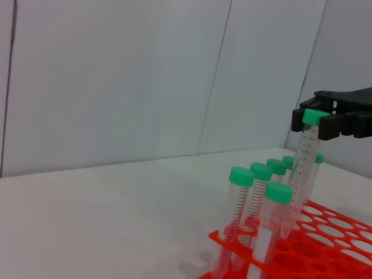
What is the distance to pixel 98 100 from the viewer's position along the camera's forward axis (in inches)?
21.46

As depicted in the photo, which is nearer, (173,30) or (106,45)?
(106,45)

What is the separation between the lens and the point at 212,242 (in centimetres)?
41.9

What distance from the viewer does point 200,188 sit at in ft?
1.890

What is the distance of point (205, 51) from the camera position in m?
0.670

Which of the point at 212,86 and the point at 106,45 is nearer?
the point at 106,45

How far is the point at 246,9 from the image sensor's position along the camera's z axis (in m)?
0.712

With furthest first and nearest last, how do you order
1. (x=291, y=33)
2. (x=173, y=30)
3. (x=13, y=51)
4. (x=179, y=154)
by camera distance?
(x=291, y=33), (x=179, y=154), (x=173, y=30), (x=13, y=51)

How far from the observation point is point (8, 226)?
1.200 feet

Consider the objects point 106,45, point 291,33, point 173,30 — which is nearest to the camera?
point 106,45

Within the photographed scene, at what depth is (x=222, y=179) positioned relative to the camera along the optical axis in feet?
2.094

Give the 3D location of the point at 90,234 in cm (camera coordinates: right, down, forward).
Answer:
(-9.8, 10.0, 38.1)

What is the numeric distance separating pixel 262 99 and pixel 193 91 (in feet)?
0.790

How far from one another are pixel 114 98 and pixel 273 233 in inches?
14.16

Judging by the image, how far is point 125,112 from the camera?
58.7 cm

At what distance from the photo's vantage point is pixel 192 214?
0.479 metres

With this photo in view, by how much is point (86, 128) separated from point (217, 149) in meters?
0.338

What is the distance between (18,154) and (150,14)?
288 millimetres

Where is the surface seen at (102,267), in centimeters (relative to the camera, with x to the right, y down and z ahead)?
(-7.4, 11.8, 33.4)

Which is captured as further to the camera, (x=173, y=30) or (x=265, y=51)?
(x=265, y=51)

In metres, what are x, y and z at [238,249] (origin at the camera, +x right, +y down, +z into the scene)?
(0.049, 0.094, 0.308)

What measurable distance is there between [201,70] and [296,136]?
16.89 inches

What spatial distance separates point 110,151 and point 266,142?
0.480 m
